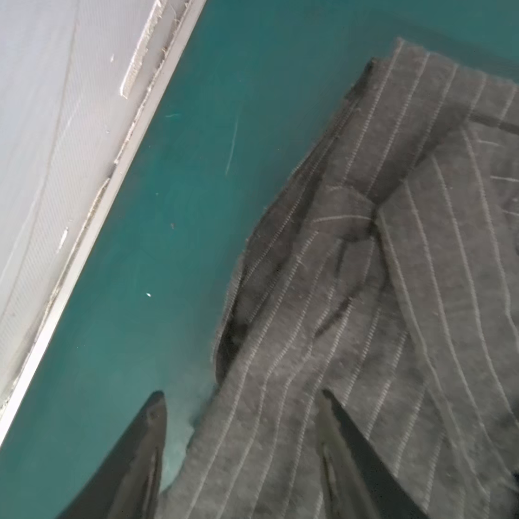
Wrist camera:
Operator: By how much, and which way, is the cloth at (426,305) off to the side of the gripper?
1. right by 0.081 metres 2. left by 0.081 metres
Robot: 1
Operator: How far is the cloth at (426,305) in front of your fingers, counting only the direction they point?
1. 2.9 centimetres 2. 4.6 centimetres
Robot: 2
